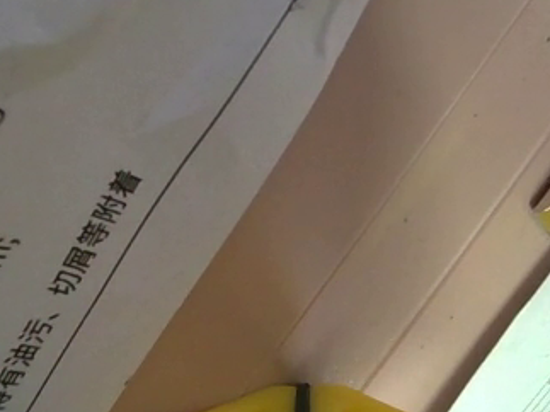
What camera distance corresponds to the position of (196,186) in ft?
0.212

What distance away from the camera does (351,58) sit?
6.6 centimetres

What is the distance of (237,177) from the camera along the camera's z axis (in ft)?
0.219

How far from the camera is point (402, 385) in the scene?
11.2cm

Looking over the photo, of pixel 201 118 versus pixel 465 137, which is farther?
pixel 465 137

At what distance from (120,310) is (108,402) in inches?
0.49

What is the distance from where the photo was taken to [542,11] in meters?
0.080

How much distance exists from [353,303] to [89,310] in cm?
3.8

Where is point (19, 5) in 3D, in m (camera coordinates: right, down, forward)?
(-0.018, -0.014, 0.046)

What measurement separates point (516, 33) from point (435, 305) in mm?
44

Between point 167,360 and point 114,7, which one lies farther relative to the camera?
point 167,360

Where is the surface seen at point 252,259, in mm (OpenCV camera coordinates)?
(-2, 6, 75)

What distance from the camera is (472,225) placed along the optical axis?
98 mm

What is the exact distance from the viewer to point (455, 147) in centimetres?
8.5

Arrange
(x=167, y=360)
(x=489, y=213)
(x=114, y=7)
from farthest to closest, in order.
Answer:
(x=489, y=213), (x=167, y=360), (x=114, y=7)

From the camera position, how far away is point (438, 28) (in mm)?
71

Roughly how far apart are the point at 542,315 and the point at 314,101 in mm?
85
